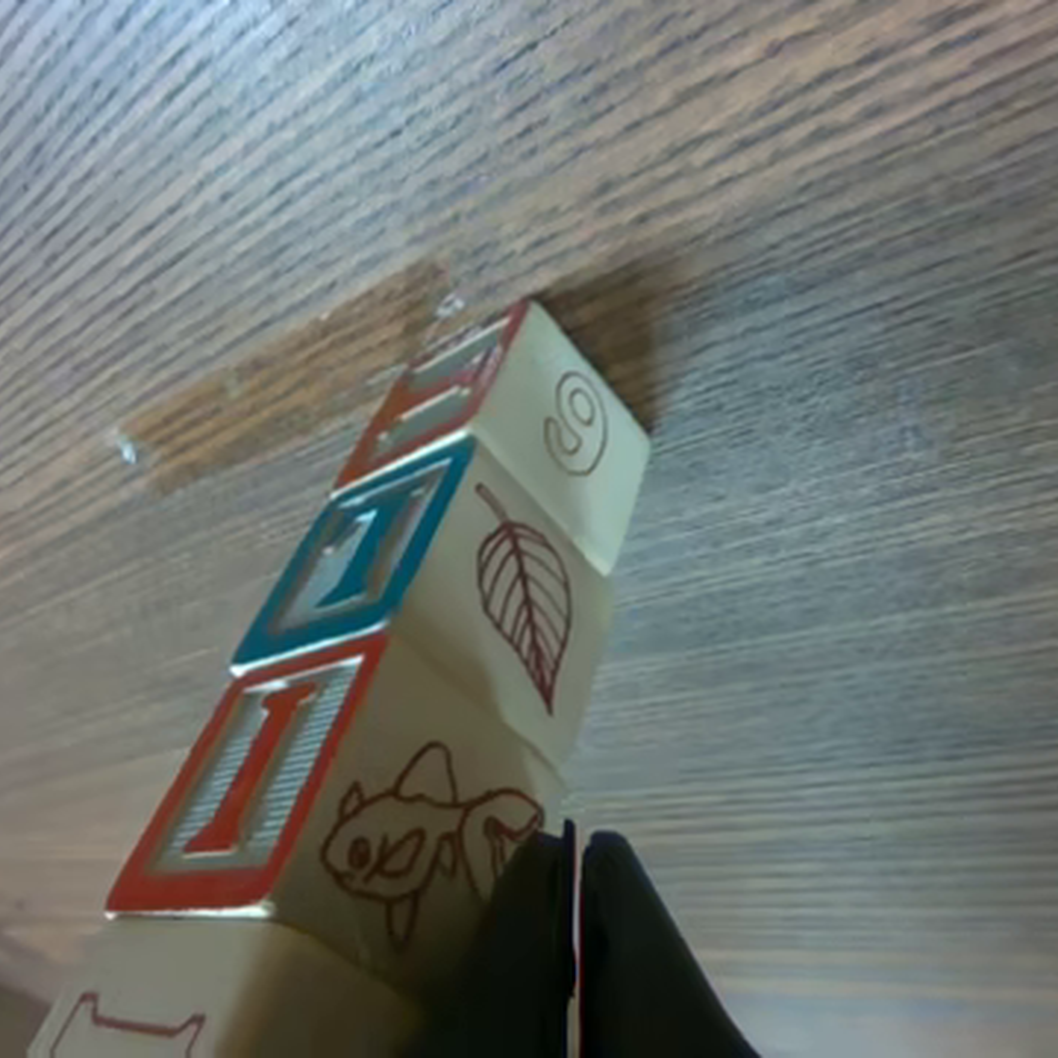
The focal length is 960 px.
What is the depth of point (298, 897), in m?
0.08
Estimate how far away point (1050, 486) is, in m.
0.14
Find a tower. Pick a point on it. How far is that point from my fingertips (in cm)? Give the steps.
Where the fingertips would meet: at (573, 877), depth ≈ 9.5 cm
Tower: at (415, 683), depth ≈ 9.7 cm
Forward = object depth − fingertip depth = 9.7 − 9.5 = 0.2 cm
Right of the fingertips ≈ -1.6 cm
Down from the fingertips ≈ -1.9 cm
Total distance = √(forward² + right² + down²) = √(0.2² + (-1.6)² + (-1.9)²) = 2.5 cm
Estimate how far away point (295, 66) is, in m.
0.12
